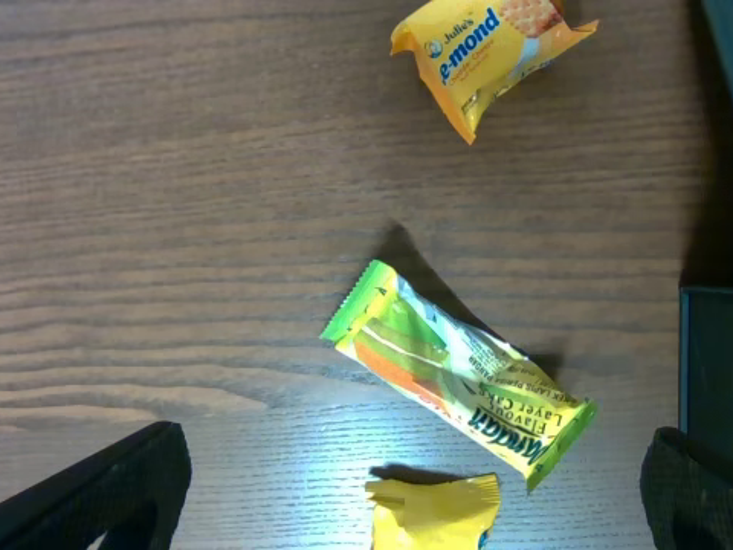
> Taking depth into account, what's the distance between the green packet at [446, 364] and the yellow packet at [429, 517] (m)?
Somewhere around 0.072 meters.
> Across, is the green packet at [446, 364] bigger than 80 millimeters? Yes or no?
no
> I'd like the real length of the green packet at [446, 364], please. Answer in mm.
116 millimeters end to end.
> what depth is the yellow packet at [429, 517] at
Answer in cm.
Somewhere near 22.7 centimeters.
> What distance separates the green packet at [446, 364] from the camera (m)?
It's 0.222 meters away.
